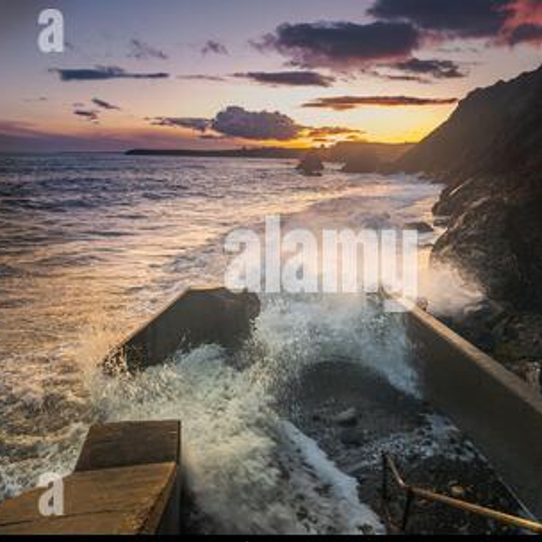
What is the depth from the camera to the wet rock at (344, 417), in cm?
686.5
